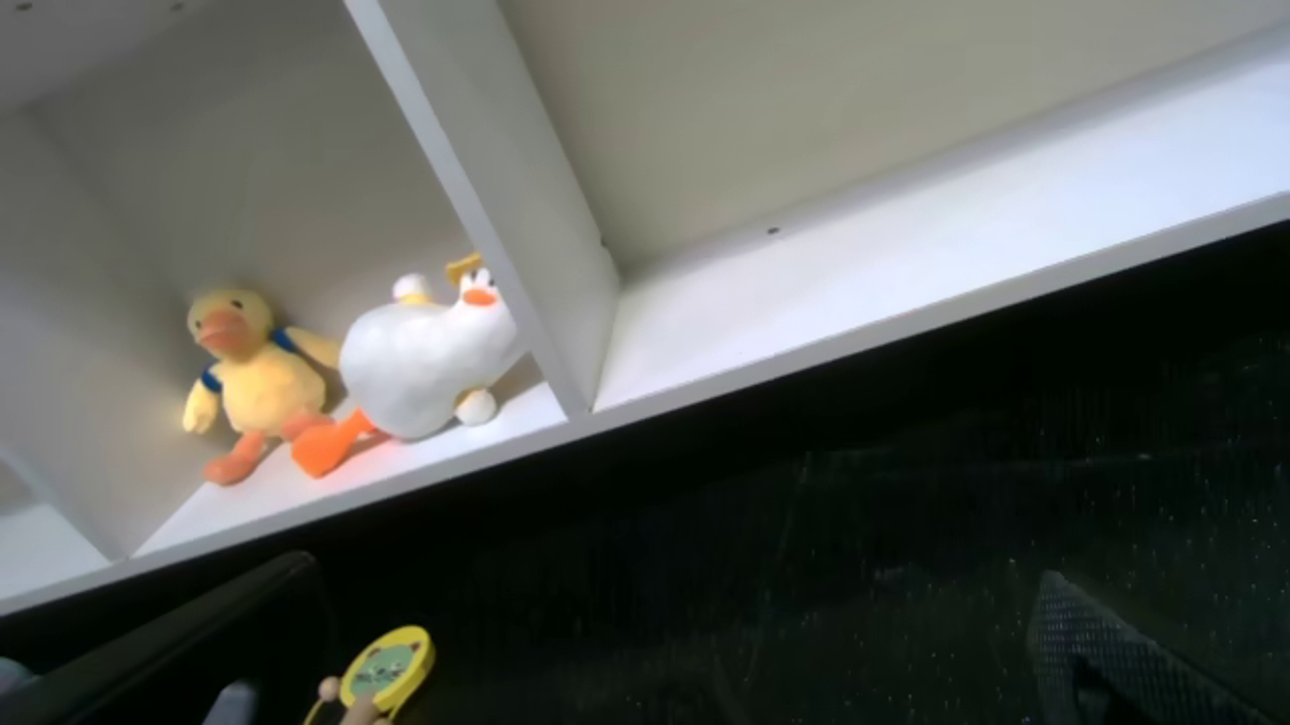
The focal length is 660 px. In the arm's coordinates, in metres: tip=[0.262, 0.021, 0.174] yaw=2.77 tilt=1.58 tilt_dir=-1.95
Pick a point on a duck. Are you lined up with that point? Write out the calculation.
Duck: pixel (236, 347)
Spot straight below the gripper: below the picture
Gap right in the picture ~ -0.304 m
Gap up in the picture ~ 0.320 m
Picture right, in the arm's axes = (cos(yaw), sin(yaw)) = (cos(2.77), sin(2.77)) = (-0.932, 0.363)
Picture up, in the arm's axes = (-sin(yaw), cos(yaw)) = (-0.363, -0.932)
Move = gap right * picture right + gap up * picture up = -0.304 * (-0.932, 0.363) + 0.320 * (-0.363, -0.932) = (0.167, -0.409) m
Goal = tip + move = (0.262, 0.021) + (0.167, -0.409) = (0.429, -0.388) m
Length of the move = sqrt(0.167**2 + (-0.409)**2) = 0.442 m
Lined up (within 0.02 m)? 0.442 >= 0.02, so no
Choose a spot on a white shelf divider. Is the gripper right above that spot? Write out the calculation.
White shelf divider: pixel (484, 192)
Spot straight below the gripper: below the picture
Gap right in the picture ~ -0.064 m
Gap up in the picture ~ 0.217 m
Picture right, in the arm's axes = (cos(yaw), sin(yaw)) = (cos(2.77), sin(2.77)) = (-0.932, 0.363)
Picture up, in the arm's axes = (-sin(yaw), cos(yaw)) = (-0.363, -0.932)
Move = gap right * picture right + gap up * picture up = -0.064 * (-0.932, 0.363) + 0.217 * (-0.363, -0.932) = (-0.019, -0.225) m
Goal = tip + move = (0.262, 0.021) + (-0.019, -0.225) = (0.243, -0.204) m
Length of the move = sqrt((-0.019)**2 + (-0.225)**2) = 0.226 m
Lined up (within 0.02 m)? 0.226 >= 0.02, so no
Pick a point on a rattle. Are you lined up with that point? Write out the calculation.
Rattle: pixel (383, 665)
Spot straight below the gripper: below the picture
Gap right in the picture ~ -0.219 m
Gap up in the picture ~ 0.158 m
Picture right, in the arm's axes = (cos(yaw), sin(yaw)) = (cos(2.77), sin(2.77)) = (-0.932, 0.363)
Picture up, in the arm's axes = (-sin(yaw), cos(yaw)) = (-0.363, -0.932)
Move = gap right * picture right + gap up * picture up = -0.219 * (-0.932, 0.363) + 0.158 * (-0.363, -0.932) = (0.147, -0.227) m
Goal = tip + move = (0.262, 0.021) + (0.147, -0.227) = (0.409, -0.206) m
Length of the move = sqrt(0.147**2 + (-0.227)**2) = 0.270 m
Lined up (within 0.02 m)? 0.270 >= 0.02, so no
